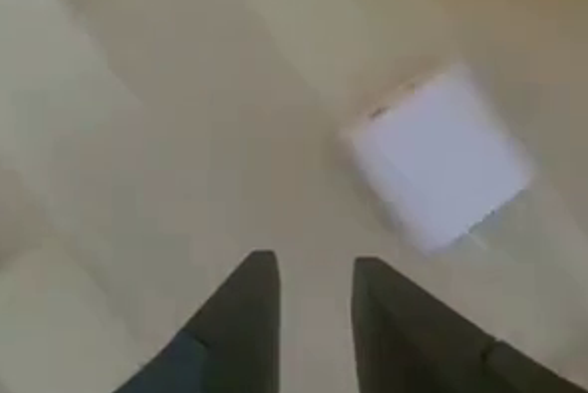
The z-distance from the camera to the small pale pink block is 7.6in.
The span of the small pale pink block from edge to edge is 1.7in.
